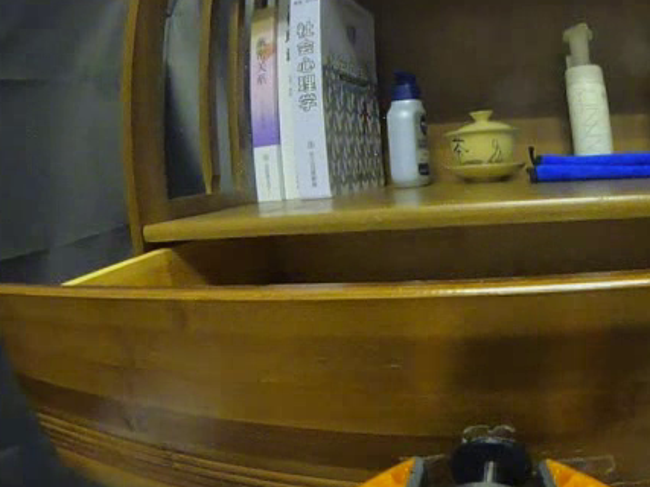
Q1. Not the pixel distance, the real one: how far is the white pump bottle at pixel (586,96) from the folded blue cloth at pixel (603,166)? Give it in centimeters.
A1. 12.2cm

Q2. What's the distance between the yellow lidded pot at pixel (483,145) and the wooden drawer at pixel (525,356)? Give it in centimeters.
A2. 37.5cm

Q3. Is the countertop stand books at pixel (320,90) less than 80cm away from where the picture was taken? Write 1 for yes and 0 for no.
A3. 1

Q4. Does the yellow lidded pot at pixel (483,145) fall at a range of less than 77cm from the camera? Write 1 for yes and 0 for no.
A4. 1

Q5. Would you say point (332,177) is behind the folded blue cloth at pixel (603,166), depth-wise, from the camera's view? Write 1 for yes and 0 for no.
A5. 1

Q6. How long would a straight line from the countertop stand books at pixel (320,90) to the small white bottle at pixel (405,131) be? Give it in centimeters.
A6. 10.6cm

